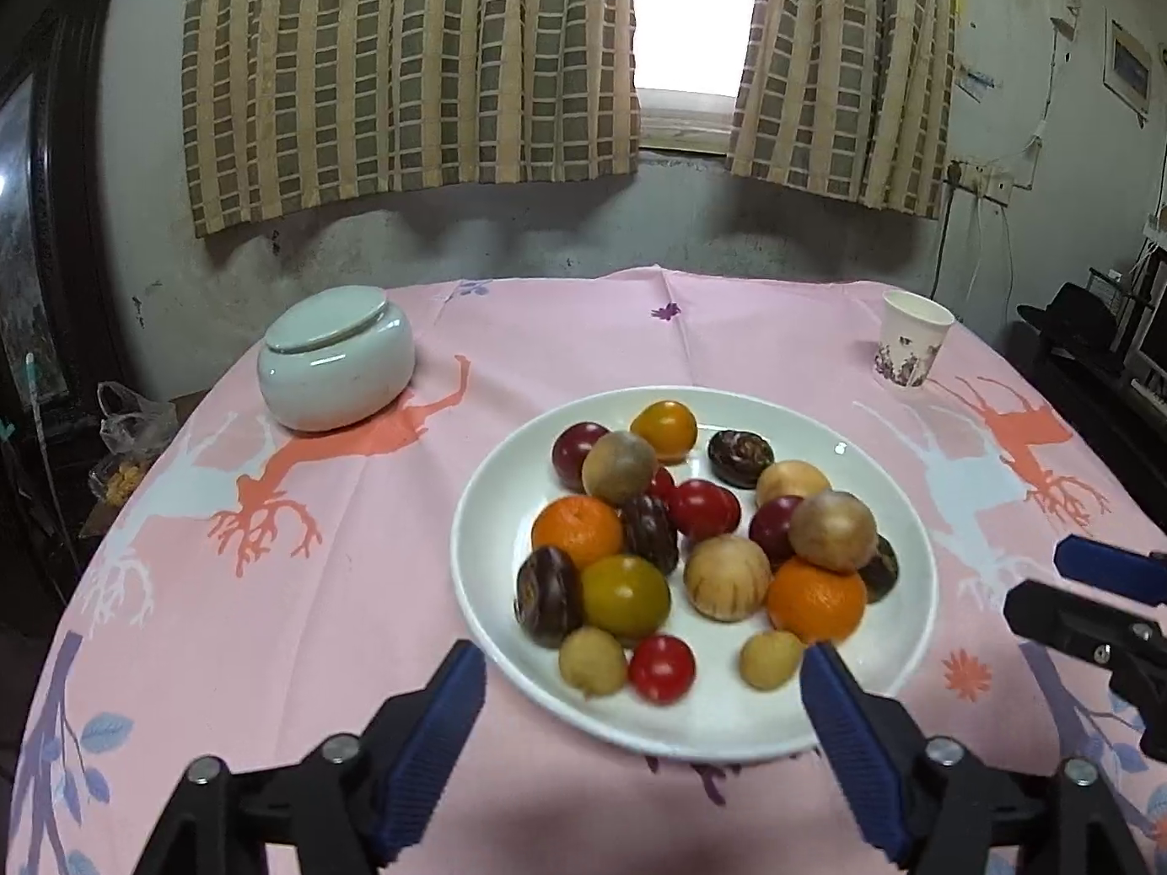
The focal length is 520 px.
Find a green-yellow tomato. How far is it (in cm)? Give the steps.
Location: (626, 596)
Opposite edges: (582, 605), (671, 595)
Apparent size = sqrt((671 - 582)**2 + (605 - 595)**2) = 90 px
Actual size ~ 3.9 cm
Depth = focal length * actual size / apparent size = 520 * 3.9 / 90 = 22.5 cm
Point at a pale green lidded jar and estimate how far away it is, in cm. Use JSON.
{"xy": [336, 358], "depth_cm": 31.7}
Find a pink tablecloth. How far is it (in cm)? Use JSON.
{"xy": [346, 565], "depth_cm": 25.9}
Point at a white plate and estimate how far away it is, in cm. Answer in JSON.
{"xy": [490, 598], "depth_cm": 23.2}
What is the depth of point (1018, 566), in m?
0.287
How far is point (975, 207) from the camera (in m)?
0.894
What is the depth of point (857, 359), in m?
0.464
